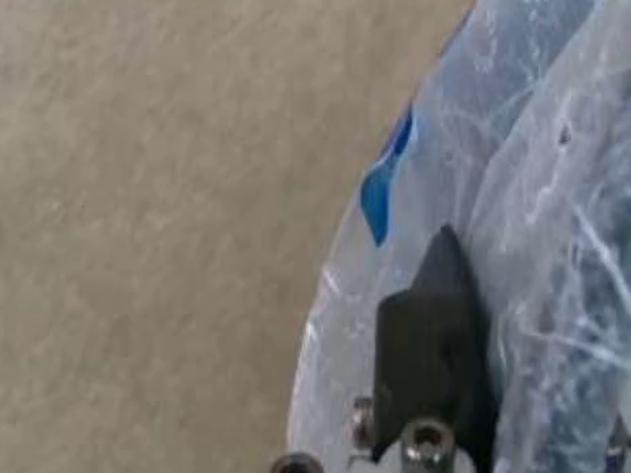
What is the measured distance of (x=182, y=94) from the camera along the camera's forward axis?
0.490m

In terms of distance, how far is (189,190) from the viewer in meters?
0.465

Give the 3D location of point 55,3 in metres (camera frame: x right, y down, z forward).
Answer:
(-0.189, -0.128, 0.528)

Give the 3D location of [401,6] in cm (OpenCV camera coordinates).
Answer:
(6.5, -12.6, 48.8)

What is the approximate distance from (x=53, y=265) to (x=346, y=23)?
0.235 metres

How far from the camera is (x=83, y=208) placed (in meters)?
0.471

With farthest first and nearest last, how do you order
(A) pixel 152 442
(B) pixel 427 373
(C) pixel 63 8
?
(C) pixel 63 8, (A) pixel 152 442, (B) pixel 427 373

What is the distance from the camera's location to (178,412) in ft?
1.371

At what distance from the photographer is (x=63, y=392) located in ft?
1.418

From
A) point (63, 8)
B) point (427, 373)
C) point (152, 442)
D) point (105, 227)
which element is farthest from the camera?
point (63, 8)

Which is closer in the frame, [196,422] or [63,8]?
[196,422]

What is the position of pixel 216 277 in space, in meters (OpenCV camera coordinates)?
(-0.061, 0.021, 0.442)

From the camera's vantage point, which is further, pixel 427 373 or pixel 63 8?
pixel 63 8

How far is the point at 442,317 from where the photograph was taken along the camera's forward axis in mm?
111

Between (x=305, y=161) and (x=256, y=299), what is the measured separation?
0.080 meters

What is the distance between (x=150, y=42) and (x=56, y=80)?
0.225 feet

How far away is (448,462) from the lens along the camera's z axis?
0.307ft

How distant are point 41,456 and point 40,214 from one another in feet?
0.407

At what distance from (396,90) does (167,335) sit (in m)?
0.197

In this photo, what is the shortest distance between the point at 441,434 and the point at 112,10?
47.8cm

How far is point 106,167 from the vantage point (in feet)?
1.570

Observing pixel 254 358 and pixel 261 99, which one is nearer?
pixel 254 358

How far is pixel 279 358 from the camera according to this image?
1.375 feet
